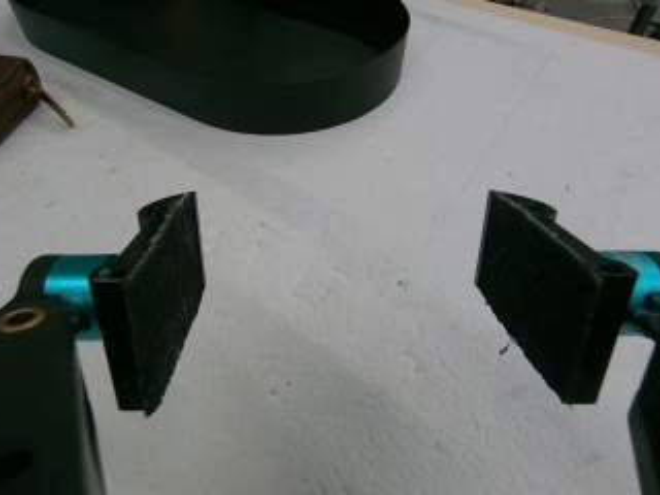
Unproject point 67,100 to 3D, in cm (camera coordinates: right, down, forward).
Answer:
(-15.4, -8.6, 25.2)

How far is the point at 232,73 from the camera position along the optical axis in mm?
274

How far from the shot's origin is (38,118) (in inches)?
9.43

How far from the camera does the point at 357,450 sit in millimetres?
134

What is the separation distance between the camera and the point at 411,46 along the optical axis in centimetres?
30.2

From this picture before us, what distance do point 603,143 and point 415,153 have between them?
0.323 ft

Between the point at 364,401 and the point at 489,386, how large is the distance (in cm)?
4.2

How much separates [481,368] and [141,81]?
0.742ft

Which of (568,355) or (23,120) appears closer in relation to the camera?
(568,355)

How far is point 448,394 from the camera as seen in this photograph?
0.482ft

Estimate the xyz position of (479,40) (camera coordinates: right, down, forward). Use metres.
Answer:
(0.101, -0.141, 0.310)

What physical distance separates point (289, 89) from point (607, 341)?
0.18m

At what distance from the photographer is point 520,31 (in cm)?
31.9

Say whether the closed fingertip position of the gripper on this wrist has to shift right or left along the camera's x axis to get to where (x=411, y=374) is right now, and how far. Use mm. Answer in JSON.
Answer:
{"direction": "right", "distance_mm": 24}

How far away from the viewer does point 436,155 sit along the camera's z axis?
227 millimetres

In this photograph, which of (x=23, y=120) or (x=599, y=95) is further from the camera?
(x=599, y=95)

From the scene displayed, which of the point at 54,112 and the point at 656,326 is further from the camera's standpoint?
the point at 54,112

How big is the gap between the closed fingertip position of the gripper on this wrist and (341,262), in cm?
6.8

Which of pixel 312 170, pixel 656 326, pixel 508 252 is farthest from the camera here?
pixel 312 170

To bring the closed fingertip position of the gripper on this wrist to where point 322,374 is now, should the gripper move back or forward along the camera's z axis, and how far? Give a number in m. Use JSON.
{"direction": "forward", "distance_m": 0.037}

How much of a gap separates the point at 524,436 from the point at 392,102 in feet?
0.61

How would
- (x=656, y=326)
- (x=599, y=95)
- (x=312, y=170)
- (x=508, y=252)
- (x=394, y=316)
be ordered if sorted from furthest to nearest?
(x=599, y=95) > (x=312, y=170) > (x=394, y=316) > (x=508, y=252) > (x=656, y=326)

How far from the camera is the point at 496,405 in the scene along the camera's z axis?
0.14 meters

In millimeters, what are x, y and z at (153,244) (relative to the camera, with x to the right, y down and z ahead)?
(-32, -1, 81)

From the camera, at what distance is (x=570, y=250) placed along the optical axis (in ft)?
0.27

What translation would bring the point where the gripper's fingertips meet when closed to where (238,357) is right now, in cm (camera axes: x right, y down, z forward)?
(-3.4, 3.1, 4.0)
